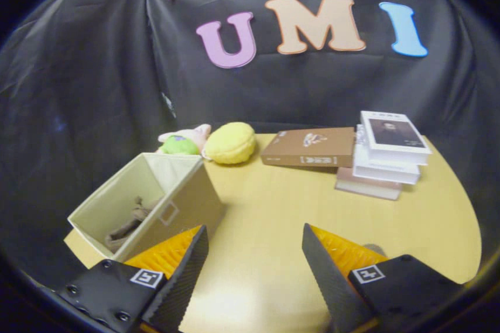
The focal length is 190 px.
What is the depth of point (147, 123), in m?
0.89
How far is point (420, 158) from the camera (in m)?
0.34
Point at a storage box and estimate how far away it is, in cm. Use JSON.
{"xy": [165, 177], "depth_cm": 45.6}
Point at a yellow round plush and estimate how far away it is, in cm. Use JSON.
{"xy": [230, 144], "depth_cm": 58.3}
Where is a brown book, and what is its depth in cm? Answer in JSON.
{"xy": [315, 146], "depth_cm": 52.8}
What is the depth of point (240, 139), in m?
0.60
